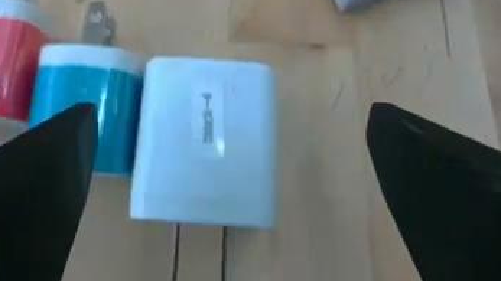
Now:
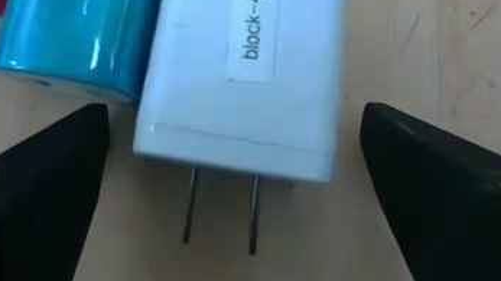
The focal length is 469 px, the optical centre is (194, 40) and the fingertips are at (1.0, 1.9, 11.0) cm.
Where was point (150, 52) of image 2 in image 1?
[136, 144]
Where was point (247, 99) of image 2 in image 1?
[208, 172]
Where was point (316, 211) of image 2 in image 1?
[273, 247]
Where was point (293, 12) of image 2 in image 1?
[236, 104]
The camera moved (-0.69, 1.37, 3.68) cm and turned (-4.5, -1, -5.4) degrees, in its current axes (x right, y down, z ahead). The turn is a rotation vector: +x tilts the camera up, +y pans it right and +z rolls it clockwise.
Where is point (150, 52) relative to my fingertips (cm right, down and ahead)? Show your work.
In image 1: (136, 144)
Lens distortion: small
Corrected for the turn = (136, 144) rotated by (4.5, 1, 5.4) degrees = (137, 100)
Parallax in y = 100 - 52 = 48 px
Pixels from centre = 100 - 40 = 60 px
Depth = (focal length * move down - pixels from centre * move ahead) / parallax = (469 * 1.37 - 60 * 3.68) / 48 = (642.53 - 220.8) / 48 = 421.73 / 48 = 8.8 cm
Right of the camera = (x - centre x) * depth / focal length = (150 - 194) * 8.8 / 469 = -0.8 cm
Down from the camera = (y - centre y) * depth / focal length = (52 - 40) * 8.8 / 469 = 0.2 cm
Offset = (right, down, depth) - fingertips = (-0.8, 0.2, 8.8) - (1.0, 1.9, 11.0) = (-1.8, -1.7, -2.2) cm
Between the fingers? no
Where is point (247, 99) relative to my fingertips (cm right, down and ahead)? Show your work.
In image 1: (208, 172)
Lens distortion: small
Corrected for the turn = (208, 172) rotated by (4.5, 1, 5.4) degrees = (205, 134)
Parallax in x = 205 - 247 = -42 px
Pixels from centre = 205 - 194 = 11 px
Depth = (focal length * move right - pixels from centre * move ahead) / parallax = (469 * (-0.69) - 11 * 3.68) / (-42) = (-323.61 - 40.48) / (-42) = -364.09 / (-42) = 8.7 cm
Right of the camera = (x - centre x) * depth / focal length = (247 - 194) * 8.7 / 469 = 1.0 cm
Down from the camera = (y - centre y) * depth / focal length = (99 - 40) * 8.7 / 469 = 1.1 cm
Offset = (right, down, depth) - fingertips = (1.0, 1.1, 8.7) - (1.0, 1.9, 11.0) = (0.0, -0.8, -2.3) cm
Between the fingers? maybe
